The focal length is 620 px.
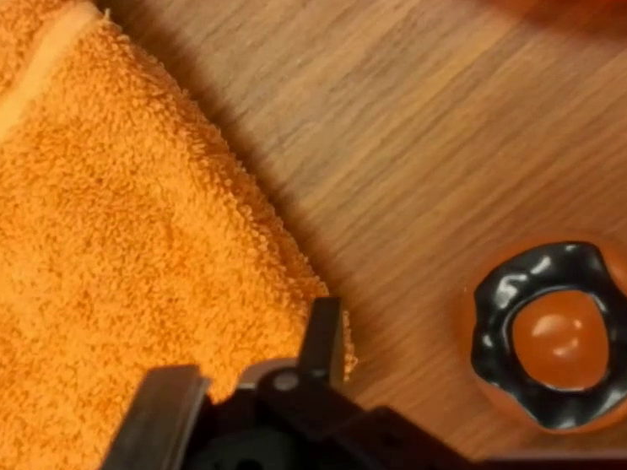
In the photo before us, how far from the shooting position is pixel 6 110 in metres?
0.232

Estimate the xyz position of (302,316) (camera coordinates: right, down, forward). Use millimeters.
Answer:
(-3, 26, 197)

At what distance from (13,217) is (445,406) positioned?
6.62 inches

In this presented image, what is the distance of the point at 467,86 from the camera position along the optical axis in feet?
0.654

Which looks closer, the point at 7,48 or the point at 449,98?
the point at 449,98

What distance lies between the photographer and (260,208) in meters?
0.216

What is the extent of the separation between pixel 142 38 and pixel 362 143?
92 millimetres

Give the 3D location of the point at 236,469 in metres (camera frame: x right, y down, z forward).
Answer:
(-0.013, 0.042, 0.113)

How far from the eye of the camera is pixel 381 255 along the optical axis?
217mm

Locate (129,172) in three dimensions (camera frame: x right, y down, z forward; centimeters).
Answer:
(-6.1, -2.1, 22.1)

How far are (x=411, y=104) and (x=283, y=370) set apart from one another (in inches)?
4.69

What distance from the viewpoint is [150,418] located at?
106mm

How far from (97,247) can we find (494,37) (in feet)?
0.500

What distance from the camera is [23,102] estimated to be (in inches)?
9.01

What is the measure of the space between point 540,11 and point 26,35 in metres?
0.167

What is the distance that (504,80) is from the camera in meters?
0.195

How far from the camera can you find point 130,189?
22.2 centimetres

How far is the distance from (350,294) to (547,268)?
74mm

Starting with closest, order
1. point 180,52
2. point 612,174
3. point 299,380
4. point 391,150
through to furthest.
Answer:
point 299,380 → point 612,174 → point 391,150 → point 180,52

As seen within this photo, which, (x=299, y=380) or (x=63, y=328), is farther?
(x=63, y=328)

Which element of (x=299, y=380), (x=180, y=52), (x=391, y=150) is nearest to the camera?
(x=299, y=380)

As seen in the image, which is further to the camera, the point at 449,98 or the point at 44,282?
the point at 44,282

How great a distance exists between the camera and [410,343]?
21.7cm
